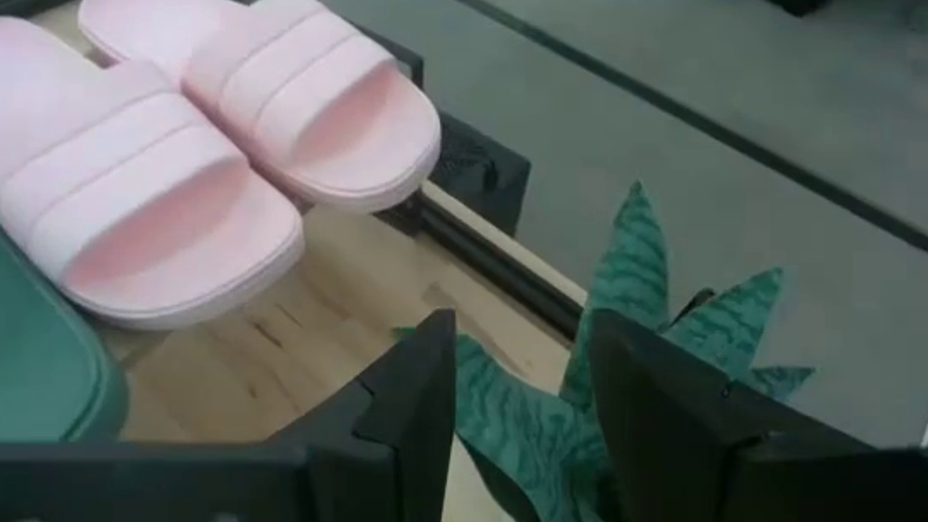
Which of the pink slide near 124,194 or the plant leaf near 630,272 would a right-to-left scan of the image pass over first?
the plant leaf
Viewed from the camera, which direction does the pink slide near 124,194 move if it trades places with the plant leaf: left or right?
right
